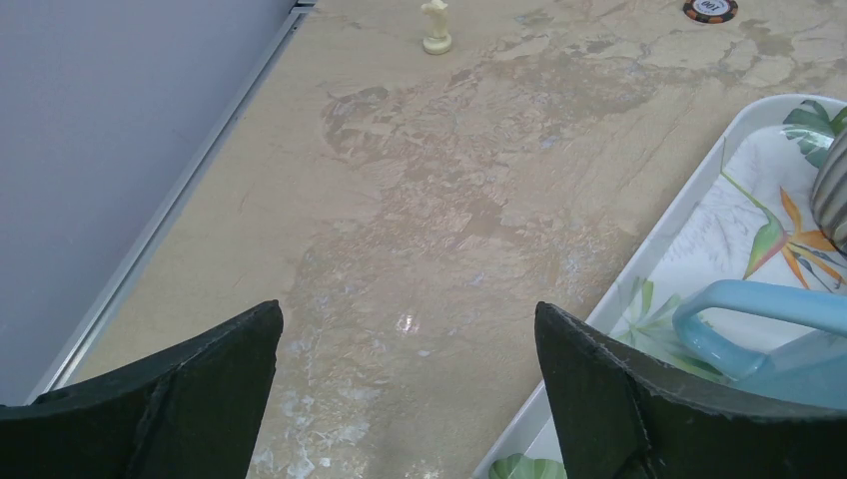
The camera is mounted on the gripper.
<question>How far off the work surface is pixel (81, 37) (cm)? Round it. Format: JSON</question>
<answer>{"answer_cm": 9}</answer>
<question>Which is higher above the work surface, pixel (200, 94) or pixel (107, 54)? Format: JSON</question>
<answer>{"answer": "pixel (107, 54)"}</answer>
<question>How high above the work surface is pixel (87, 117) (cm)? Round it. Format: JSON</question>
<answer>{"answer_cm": 5}</answer>
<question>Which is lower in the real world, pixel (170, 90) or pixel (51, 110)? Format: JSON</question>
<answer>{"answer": "pixel (170, 90)"}</answer>
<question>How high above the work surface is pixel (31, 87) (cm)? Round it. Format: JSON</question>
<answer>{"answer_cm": 8}</answer>
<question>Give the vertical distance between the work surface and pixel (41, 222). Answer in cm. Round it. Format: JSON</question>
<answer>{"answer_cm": 3}</answer>
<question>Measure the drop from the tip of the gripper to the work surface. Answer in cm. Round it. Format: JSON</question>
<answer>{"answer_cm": 9}</answer>
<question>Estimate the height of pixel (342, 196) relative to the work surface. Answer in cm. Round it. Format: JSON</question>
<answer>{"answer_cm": 0}</answer>
